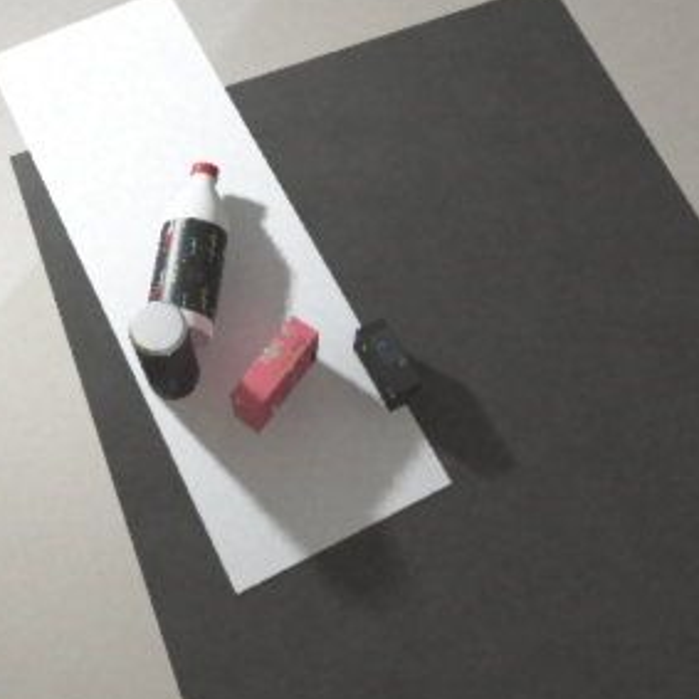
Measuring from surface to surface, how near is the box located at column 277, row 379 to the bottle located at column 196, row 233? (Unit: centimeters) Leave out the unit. 5.8
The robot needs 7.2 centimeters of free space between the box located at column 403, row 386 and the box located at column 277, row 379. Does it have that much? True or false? False.
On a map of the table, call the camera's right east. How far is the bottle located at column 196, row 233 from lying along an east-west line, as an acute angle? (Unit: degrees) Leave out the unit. 85
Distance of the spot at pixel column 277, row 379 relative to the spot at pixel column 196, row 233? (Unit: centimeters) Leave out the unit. 17.5
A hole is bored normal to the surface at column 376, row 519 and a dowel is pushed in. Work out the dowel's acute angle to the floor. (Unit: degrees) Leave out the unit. 85
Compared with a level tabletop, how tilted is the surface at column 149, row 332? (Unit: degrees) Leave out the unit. 1
